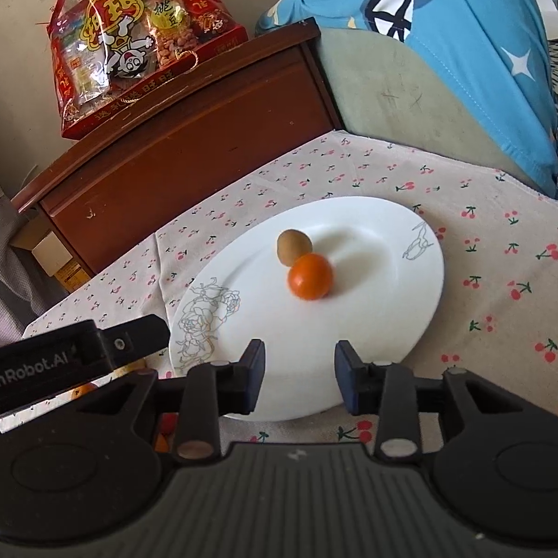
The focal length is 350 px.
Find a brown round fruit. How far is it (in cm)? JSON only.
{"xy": [294, 242], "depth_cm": 25.3}
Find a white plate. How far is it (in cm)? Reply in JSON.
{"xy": [384, 255], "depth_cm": 23.7}
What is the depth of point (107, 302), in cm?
36.6
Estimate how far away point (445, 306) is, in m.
0.190
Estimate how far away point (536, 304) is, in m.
0.160
